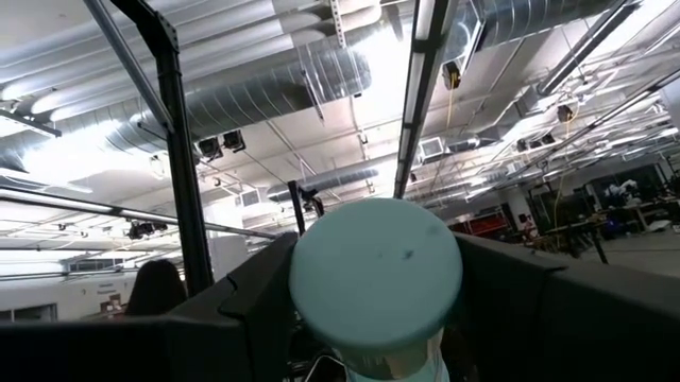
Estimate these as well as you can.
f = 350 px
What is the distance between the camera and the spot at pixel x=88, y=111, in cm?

240.4

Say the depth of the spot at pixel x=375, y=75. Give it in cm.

242.0

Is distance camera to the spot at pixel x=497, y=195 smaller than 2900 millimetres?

No

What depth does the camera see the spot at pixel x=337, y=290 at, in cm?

8.5

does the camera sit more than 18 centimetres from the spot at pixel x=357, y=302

No

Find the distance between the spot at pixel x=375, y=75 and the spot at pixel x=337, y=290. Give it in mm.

2488

